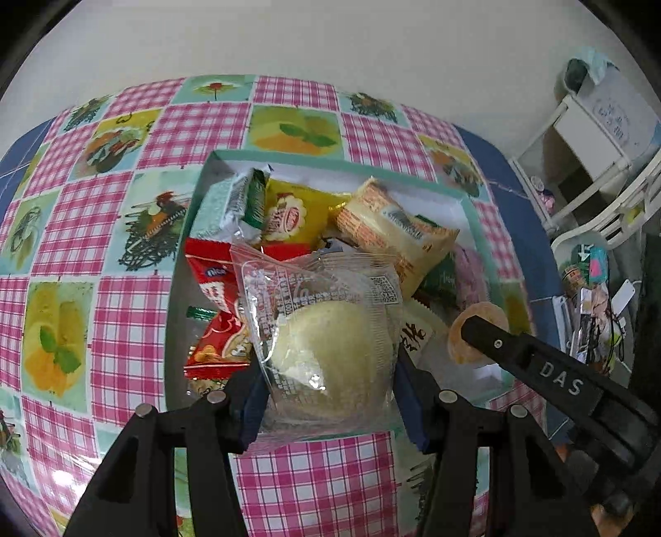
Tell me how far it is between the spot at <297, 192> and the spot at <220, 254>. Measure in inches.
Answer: Looks like 3.2 inches.
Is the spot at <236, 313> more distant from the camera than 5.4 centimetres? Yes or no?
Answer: Yes.
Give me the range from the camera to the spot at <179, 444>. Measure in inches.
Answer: The camera is 2.4 inches from the spot at <179, 444>.
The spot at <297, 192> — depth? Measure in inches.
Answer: Somewhere near 7.0 inches.
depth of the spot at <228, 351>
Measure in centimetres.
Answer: 11.9 centimetres.
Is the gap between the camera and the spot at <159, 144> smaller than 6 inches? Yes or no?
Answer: No.
